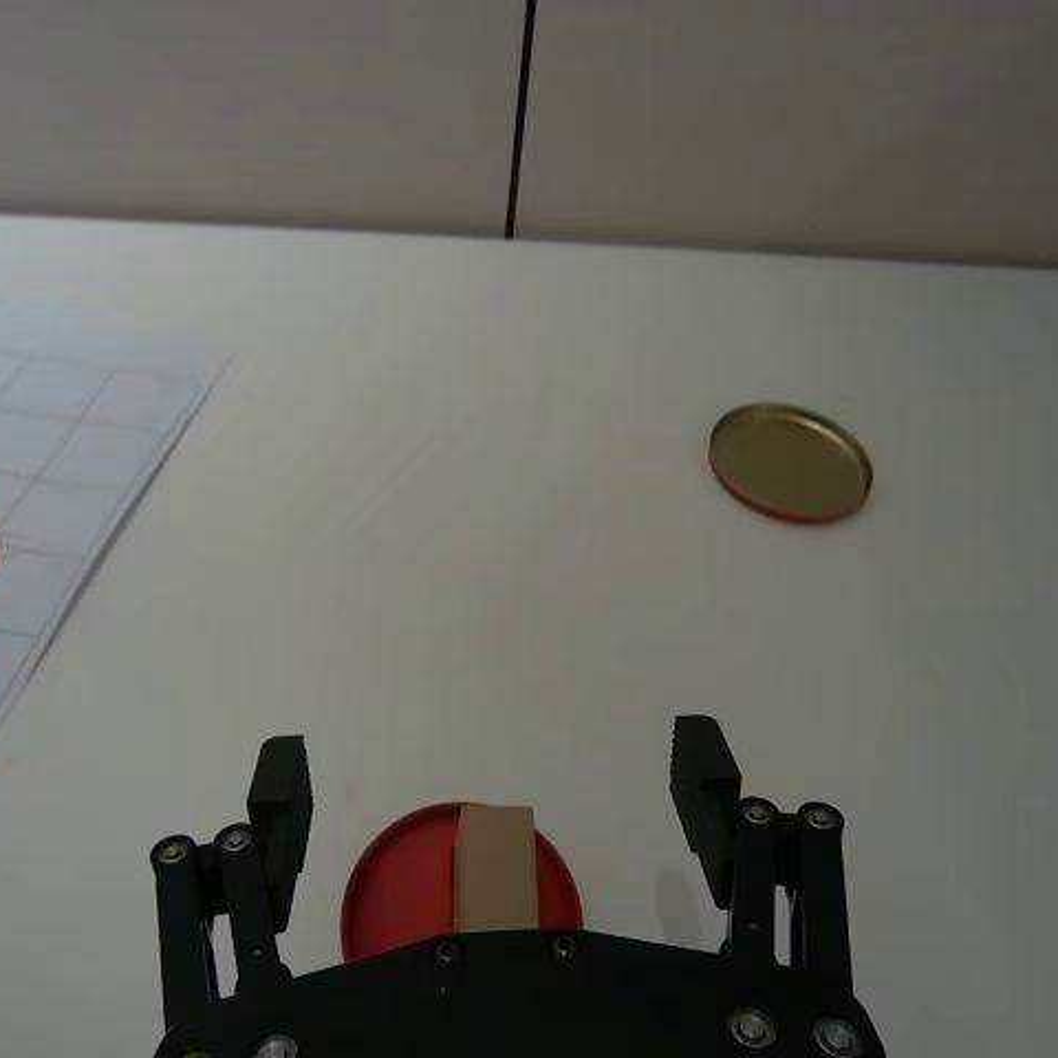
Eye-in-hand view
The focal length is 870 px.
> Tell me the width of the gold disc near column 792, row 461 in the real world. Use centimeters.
My estimate is 6.6 cm.
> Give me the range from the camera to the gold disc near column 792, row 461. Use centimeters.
About 35.9 cm from the camera.
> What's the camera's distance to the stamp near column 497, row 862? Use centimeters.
Close to 23.3 cm.
